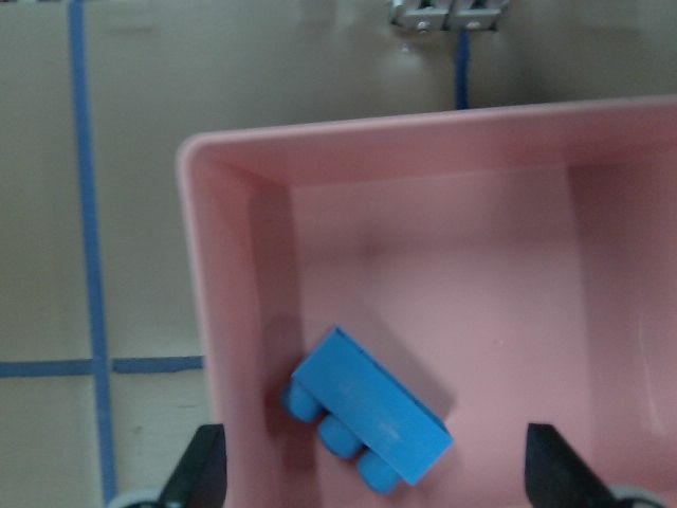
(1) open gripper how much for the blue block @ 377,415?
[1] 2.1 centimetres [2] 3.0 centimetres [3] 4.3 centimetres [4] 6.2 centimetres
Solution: 4
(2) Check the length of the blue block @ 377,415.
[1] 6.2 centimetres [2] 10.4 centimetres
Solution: 2
